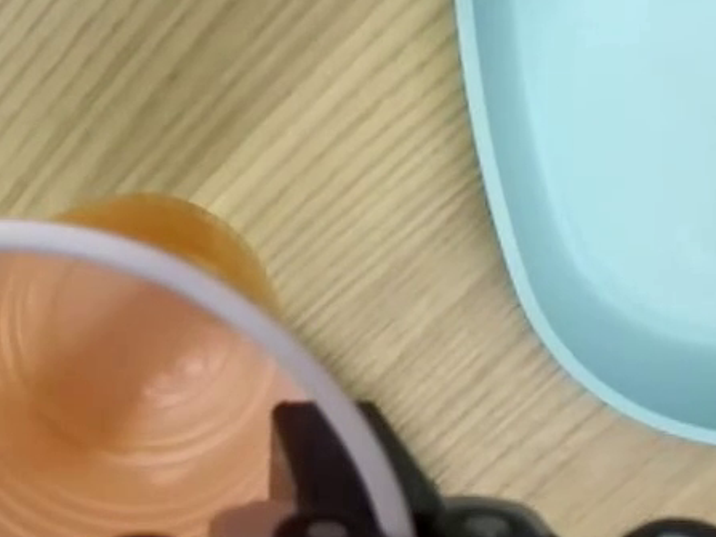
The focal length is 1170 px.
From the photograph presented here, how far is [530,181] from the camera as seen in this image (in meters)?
0.31

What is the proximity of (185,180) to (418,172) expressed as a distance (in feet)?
0.20

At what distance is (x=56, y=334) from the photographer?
9.31 inches

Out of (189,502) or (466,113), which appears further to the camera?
(466,113)

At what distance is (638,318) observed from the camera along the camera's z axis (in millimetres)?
322

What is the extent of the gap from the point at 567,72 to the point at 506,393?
83 millimetres

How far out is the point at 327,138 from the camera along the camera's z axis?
0.31 m

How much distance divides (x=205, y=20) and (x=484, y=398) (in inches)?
4.85

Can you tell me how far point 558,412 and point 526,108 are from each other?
0.08m

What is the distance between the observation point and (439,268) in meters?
0.32

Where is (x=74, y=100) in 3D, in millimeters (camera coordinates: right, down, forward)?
(-74, -44, 303)

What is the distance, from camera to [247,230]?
312 millimetres

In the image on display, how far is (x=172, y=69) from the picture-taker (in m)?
0.30

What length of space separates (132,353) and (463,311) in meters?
0.11

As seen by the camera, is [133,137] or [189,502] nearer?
[189,502]

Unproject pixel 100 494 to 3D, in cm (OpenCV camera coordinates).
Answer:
(-5.3, 4.7, 23.7)

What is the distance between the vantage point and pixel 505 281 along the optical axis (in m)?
0.32

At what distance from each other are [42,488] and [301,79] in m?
0.13

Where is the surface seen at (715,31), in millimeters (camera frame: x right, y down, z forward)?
(81, -55, 305)

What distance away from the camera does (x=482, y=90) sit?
29.4cm
